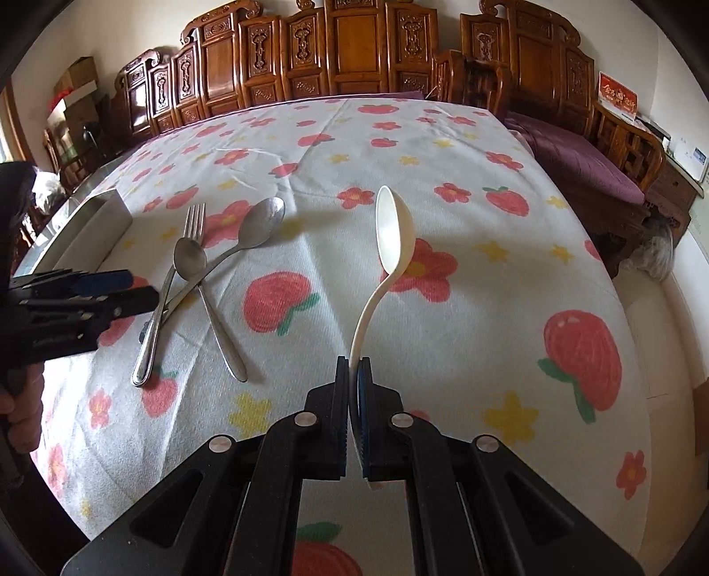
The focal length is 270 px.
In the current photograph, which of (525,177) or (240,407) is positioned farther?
(525,177)

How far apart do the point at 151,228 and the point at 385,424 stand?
12.92 inches

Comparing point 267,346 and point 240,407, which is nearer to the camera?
point 240,407

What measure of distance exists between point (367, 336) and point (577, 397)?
14.1 centimetres

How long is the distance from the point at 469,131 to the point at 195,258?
0.425 meters

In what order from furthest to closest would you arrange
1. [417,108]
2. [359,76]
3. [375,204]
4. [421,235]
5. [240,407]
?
[359,76]
[417,108]
[375,204]
[421,235]
[240,407]

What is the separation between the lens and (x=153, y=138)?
1122mm

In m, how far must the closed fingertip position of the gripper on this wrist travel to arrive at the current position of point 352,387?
0.021

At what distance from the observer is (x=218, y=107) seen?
1040 mm

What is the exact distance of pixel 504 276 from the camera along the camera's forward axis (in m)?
0.176

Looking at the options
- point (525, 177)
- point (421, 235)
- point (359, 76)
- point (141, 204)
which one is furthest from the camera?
point (359, 76)

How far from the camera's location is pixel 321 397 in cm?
9.4

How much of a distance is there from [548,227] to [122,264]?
44.3 centimetres

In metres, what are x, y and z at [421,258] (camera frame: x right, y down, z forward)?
(0.049, -0.029, 0.190)

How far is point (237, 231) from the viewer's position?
8.84 inches

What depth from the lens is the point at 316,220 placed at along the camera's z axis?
22.2 centimetres

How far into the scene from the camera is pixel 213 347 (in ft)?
0.516

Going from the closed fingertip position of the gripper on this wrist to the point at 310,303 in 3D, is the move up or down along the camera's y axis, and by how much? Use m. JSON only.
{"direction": "up", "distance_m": 0.034}

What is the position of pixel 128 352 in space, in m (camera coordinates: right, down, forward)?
(-0.176, 0.042, 0.157)

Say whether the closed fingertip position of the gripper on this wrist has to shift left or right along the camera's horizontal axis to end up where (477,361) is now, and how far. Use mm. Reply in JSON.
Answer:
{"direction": "right", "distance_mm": 69}

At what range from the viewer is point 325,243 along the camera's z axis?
0.671 ft

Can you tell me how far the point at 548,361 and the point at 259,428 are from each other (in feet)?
0.570

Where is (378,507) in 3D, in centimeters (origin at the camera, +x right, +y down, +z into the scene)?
(1.2, 9.8, 10.1)

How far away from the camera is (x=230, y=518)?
1.92 inches

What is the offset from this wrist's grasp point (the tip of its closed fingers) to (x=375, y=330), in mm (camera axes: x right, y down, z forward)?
(12, -18, 29)

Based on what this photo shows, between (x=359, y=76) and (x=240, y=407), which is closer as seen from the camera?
(x=240, y=407)
